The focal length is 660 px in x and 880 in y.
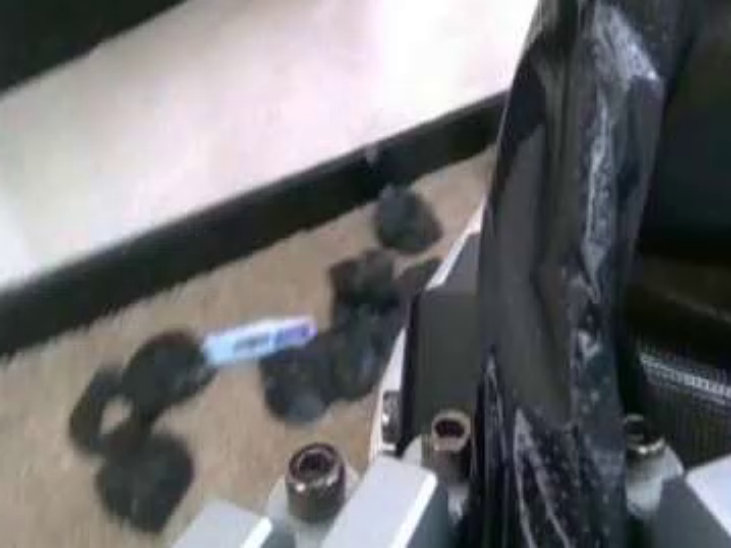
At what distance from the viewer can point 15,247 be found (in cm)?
52.4

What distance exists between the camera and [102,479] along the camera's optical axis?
509 mm

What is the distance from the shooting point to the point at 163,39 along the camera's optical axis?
50.2 cm

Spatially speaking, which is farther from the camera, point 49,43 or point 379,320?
point 379,320

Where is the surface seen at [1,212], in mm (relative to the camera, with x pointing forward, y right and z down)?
(506, -260, -33)

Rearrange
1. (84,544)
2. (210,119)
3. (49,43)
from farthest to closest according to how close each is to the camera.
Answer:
1. (210,119)
2. (84,544)
3. (49,43)

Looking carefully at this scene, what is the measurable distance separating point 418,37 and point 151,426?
0.345m

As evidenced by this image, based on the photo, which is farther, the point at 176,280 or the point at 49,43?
the point at 176,280

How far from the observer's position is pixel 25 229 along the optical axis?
522mm

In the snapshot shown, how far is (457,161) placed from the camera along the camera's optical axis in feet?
2.408

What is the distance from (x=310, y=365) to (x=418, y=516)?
1.650 ft

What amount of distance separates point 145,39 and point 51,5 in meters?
0.116

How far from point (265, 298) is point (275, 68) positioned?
6.10 inches

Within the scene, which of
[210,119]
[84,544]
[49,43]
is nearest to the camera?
[49,43]

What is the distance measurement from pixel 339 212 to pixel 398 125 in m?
0.089

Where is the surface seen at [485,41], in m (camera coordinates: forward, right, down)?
(0.670, 0.125, -0.180)

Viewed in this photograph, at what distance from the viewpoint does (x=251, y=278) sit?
62.6 cm

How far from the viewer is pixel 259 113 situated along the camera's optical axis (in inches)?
22.66

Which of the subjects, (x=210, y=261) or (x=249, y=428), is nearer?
(x=249, y=428)

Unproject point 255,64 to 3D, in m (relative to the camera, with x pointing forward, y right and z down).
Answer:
(0.548, -0.087, -0.128)

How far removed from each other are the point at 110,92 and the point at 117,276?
0.128 m

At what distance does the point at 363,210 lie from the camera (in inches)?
26.92

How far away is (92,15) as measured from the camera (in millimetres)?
398
